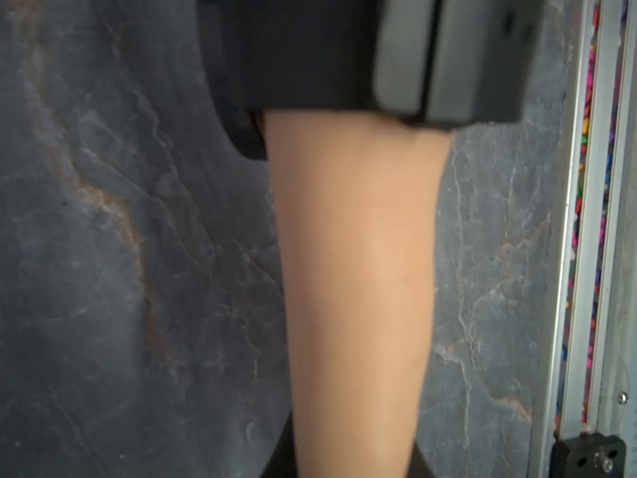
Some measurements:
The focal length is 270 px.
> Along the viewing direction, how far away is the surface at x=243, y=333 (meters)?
0.140 m
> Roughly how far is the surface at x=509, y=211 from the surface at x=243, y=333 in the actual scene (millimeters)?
178 mm
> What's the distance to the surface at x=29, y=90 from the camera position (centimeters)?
11.6 cm
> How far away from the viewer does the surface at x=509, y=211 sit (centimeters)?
16.8 cm
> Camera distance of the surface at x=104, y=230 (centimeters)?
12.5 cm
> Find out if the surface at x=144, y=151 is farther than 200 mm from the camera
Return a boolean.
false
